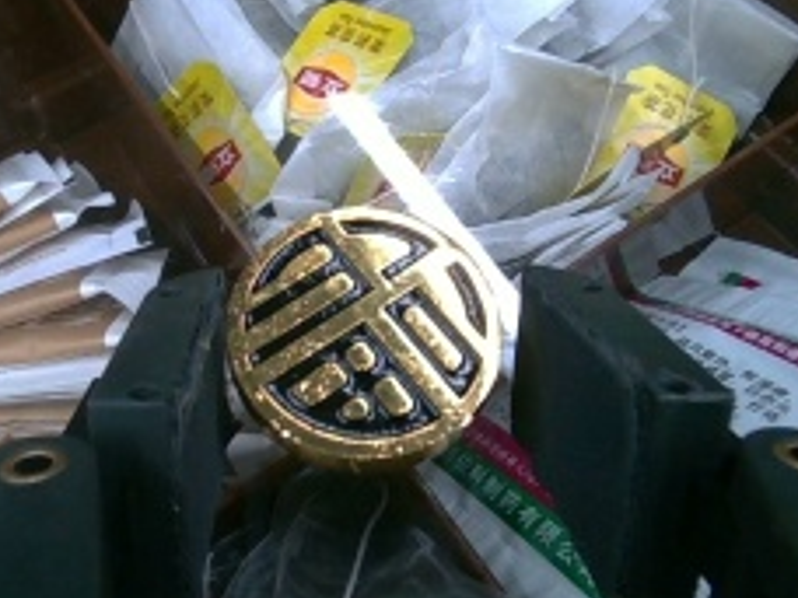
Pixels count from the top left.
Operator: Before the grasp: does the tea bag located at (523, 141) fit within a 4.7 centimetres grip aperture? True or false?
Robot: true
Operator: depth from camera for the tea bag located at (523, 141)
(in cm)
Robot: Roughly 14.6 centimetres from the viewpoint.
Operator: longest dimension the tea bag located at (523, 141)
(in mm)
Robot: I'd put the tea bag located at (523, 141) at 36 millimetres.
